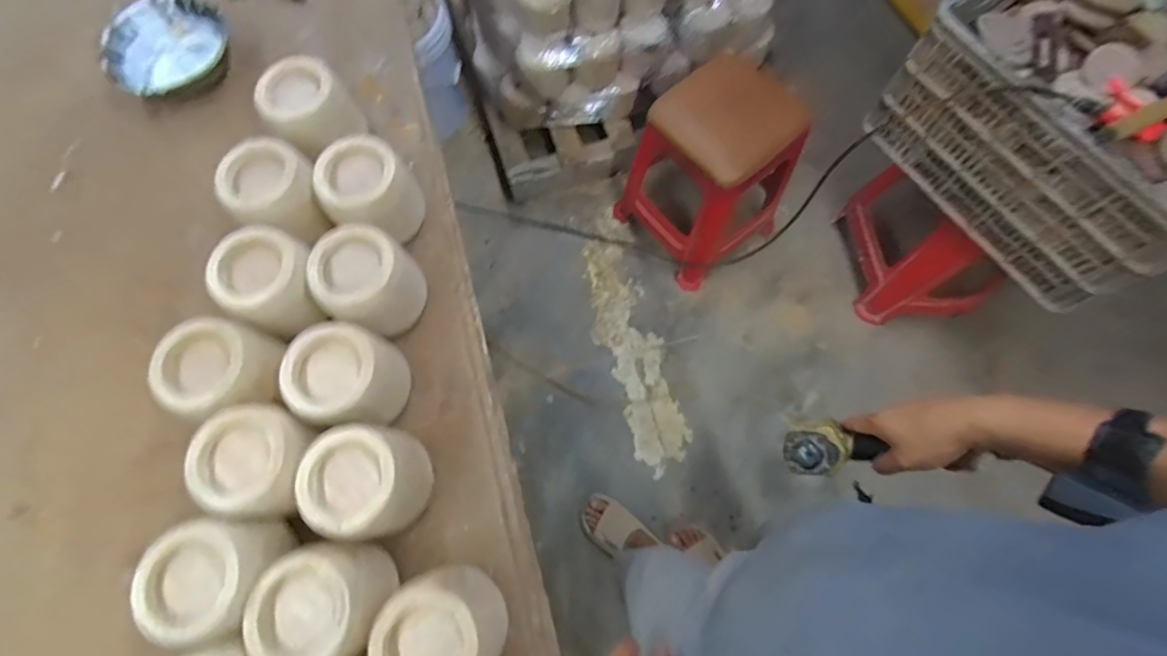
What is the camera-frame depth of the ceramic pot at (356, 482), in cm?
65.7
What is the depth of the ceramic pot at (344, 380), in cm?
70.5
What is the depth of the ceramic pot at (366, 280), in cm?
75.1
